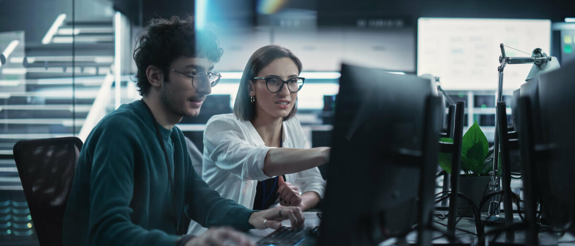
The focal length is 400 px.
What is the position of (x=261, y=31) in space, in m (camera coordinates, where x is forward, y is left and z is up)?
(4.74, 0.31, 1.08)

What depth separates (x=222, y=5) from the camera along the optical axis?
4727mm

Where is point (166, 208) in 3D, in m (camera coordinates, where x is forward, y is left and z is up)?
(1.16, 0.35, -0.25)

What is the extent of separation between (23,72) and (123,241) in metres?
2.81

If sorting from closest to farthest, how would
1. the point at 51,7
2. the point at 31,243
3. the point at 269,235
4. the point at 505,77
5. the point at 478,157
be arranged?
the point at 269,235 < the point at 478,157 < the point at 31,243 < the point at 51,7 < the point at 505,77

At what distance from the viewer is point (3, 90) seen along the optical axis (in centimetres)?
276

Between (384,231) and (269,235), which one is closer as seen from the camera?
(384,231)

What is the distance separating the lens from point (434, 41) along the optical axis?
15.2 ft

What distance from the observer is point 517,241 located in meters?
1.09

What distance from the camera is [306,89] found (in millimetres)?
4801

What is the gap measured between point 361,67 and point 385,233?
29cm

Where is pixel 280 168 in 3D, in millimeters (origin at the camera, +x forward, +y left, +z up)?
(1256, 22, -141)

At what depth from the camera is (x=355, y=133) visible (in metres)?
0.64

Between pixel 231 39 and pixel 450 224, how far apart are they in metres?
3.97

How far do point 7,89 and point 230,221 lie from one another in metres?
2.47

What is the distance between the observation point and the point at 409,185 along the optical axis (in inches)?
29.3

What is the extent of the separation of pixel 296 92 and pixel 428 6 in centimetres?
353

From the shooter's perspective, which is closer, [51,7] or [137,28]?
[51,7]

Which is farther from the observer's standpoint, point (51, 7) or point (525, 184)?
point (51, 7)

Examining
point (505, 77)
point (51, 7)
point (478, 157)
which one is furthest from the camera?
point (505, 77)

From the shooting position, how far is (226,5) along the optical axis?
15.5ft

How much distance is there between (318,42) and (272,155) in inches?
143

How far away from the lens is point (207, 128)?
5.34 feet
